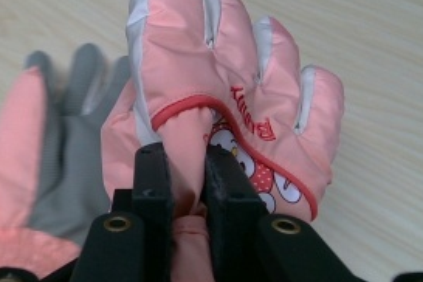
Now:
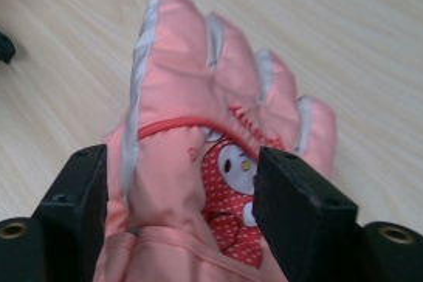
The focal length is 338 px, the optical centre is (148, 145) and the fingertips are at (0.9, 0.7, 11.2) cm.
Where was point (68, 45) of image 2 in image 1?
out of view
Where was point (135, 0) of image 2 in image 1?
[16, 15]
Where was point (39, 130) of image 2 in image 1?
out of view
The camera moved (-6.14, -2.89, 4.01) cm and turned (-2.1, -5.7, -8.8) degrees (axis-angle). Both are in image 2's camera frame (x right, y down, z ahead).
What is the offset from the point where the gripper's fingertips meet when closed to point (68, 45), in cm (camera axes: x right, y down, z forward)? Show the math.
Same point in image 1: out of view, so can't triangulate
Depth by eye: about 26.7 cm
Right of the camera = (x - centre x) * depth / focal length = (68 - 148) * 26.7 / 338 = -6.3 cm
Down from the camera = (y - centre y) * depth / focal length = (45 - 145) * 26.7 / 338 = -7.9 cm
Offset = (right, down, depth) - fingertips = (-6.3, -7.9, 26.7) - (0.9, 0.7, 11.2) = (-7.2, -8.6, 15.5) cm
Would closing now pinch that exact spot? no
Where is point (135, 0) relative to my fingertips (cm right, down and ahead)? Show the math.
Same point in image 1: (16, 15)
Lens distortion: small
Without the rotation = (16, 15) rotated by (2.1, 5.7, 8.8) degrees = (73, -11)
Disparity in x = 73 - 135 = -62 px
Pixels from centre = 73 - 148 = -75 px
Depth = (focal length * move right - pixels from centre * move ahead) / disparity = (338 * (-6.14) - (-75) * 4.01) / (-62) = (-2075.32 - (-300.75)) / (-62) = -1774.57 / (-62) = 28.6 cm
Right of the camera = (x - centre x) * depth / focal length = (135 - 148) * 28.6 / 338 = -1.1 cm
Down from the camera = (y - centre y) * depth / focal length = (0 - 145) * 28.6 / 338 = -12.3 cm
Offset = (right, down, depth) - fingertips = (-1.1, -12.3, 28.6) - (0.9, 0.7, 11.2) = (-2.0, -13.0, 17.4) cm
Would closing now pinch that exact spot? no
